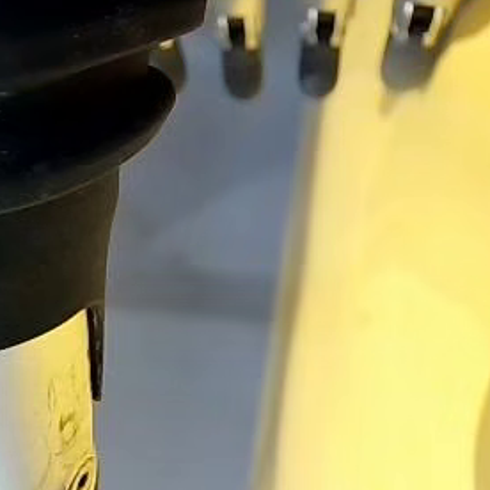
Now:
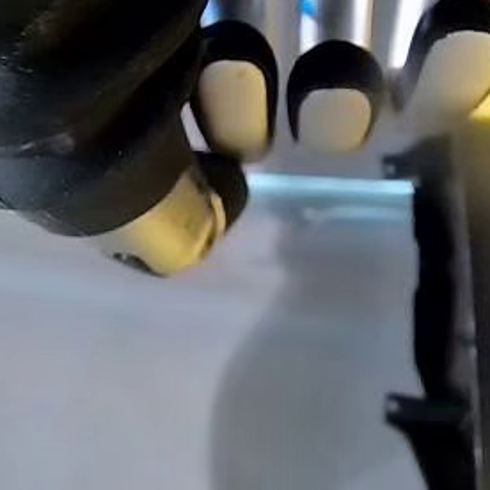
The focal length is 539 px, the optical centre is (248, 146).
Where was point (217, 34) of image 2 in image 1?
moved
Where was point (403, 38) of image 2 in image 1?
moved
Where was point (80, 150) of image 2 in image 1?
on the gripper
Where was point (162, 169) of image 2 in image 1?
on the gripper
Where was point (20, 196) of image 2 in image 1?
on the gripper
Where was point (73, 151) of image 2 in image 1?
on the gripper
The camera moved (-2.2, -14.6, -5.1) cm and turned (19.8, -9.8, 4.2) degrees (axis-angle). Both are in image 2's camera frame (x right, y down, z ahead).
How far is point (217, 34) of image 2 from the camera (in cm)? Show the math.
In image 1: it moved, so can't triangulate
Estimated depth ≈ 10.5 cm
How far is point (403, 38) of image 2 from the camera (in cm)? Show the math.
In image 1: it moved, so can't triangulate
Estimated depth ≈ 11.5 cm
